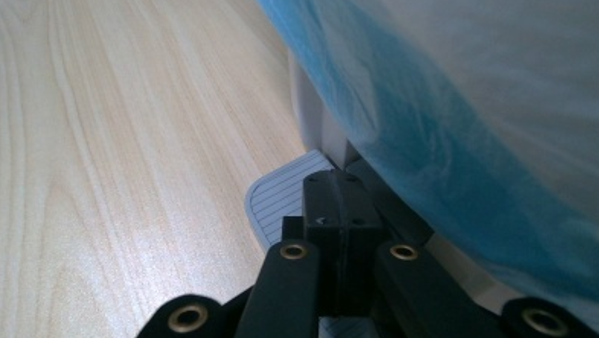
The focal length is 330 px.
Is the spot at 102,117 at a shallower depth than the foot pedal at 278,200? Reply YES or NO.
NO
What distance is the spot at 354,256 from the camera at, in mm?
74 mm
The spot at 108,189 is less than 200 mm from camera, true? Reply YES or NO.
YES
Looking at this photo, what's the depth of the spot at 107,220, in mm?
125 mm
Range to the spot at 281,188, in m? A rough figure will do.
0.10 m
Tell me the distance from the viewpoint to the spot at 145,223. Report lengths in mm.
124 mm
